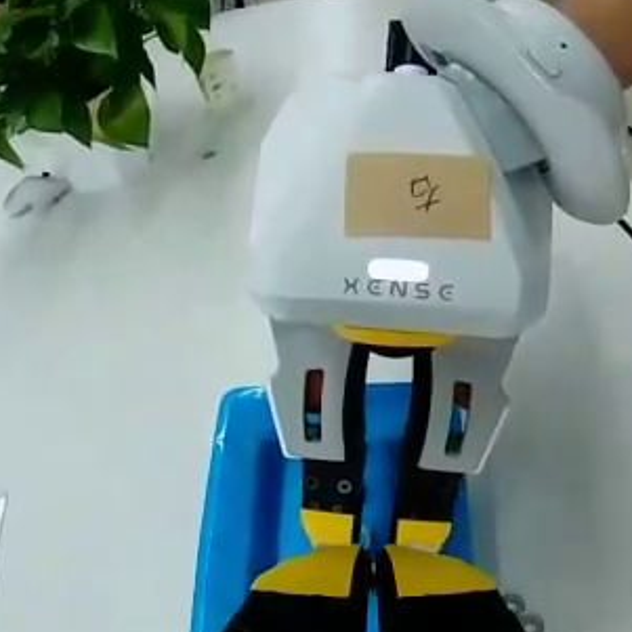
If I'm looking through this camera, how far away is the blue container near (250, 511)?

22.7 centimeters

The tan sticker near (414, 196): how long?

2.7 centimeters

